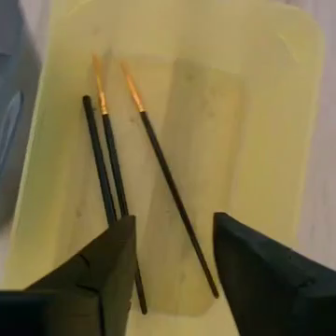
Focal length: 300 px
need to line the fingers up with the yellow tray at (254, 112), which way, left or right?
right
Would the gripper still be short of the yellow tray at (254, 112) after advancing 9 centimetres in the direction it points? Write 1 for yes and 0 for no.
1
